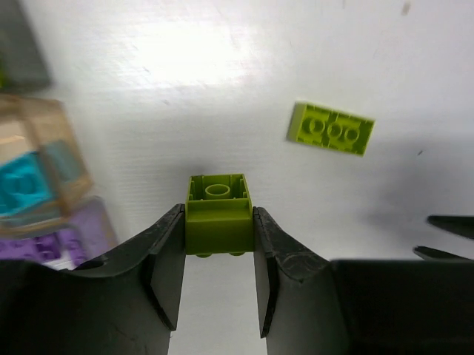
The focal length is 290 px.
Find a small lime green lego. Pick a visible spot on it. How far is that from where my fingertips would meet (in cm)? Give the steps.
Where the fingertips would meet: at (220, 213), depth ≈ 14.9 cm
Small lime green lego: at (316, 126), depth ≈ 24.2 cm
Ahead = object depth - fingertip depth = 24.2 - 14.9 = 9.3 cm
Right of the fingertips ≈ 7.6 cm
Down from the fingertips ≈ -6.2 cm
Total distance = sqrt(ahead^2 + right^2 + down^2) = sqrt(9.3^2 + 7.6^2 + (-6.2)^2) = 13.5 cm
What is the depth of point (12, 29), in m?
0.203
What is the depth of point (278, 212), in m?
0.274
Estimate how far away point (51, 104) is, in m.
0.203
